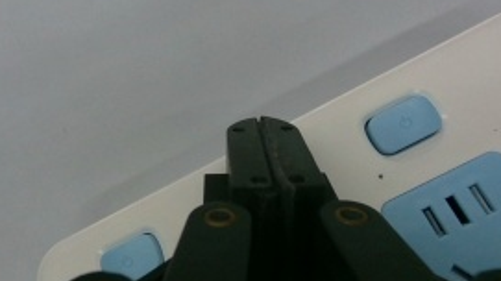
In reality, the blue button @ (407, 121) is 0.012 metres wide.
